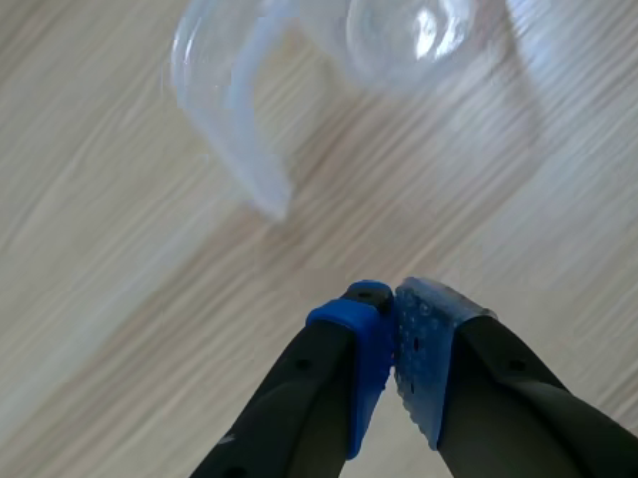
The depth at the point at 197,80 is 26.0 centimetres.
The camera's distance to the point at 82,220 comes out to 26.2 centimetres.
As far as I can tell, the point at 66,263 is 25.9 centimetres from the camera.
Seen from the camera, the point at 189,310 lies at a depth of 22.9 centimetres.
The actual distance between the point at 66,263 and the point at 189,310 is close to 7.0 centimetres.
